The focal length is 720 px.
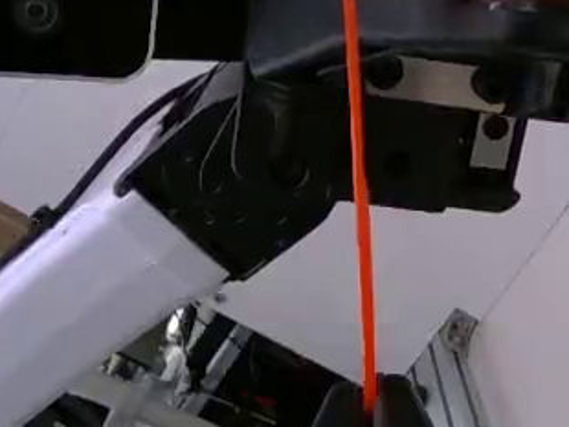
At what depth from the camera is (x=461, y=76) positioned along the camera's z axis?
0.134 m

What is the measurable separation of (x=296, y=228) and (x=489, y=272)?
0.675 metres

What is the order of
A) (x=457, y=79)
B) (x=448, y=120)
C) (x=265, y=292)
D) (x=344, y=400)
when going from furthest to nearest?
(x=265, y=292) → (x=448, y=120) → (x=457, y=79) → (x=344, y=400)

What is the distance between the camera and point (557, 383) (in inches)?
27.47

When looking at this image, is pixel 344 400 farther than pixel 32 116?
No

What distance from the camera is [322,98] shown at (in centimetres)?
14.2

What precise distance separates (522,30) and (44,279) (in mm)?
256

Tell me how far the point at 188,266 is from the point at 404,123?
0.131 metres

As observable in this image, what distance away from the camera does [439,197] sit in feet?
0.535

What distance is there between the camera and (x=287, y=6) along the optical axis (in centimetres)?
12.1

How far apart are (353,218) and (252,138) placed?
2.339 ft

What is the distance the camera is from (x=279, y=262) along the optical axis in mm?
879

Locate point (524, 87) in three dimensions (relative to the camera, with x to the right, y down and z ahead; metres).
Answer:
(0.044, -0.023, 0.126)

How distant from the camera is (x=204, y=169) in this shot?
24.1 cm

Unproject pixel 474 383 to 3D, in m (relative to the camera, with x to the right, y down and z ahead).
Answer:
(0.222, 0.199, 0.837)

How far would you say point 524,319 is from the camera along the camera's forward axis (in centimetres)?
80.8

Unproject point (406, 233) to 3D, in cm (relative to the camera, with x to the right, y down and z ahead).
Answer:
(14.7, 2.4, 85.9)

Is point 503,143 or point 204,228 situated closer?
point 503,143

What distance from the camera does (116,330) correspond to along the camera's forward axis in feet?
0.971

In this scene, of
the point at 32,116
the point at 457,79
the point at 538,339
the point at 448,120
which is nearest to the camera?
the point at 457,79

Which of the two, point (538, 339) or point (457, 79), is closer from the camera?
point (457, 79)

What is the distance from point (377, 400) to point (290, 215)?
161mm
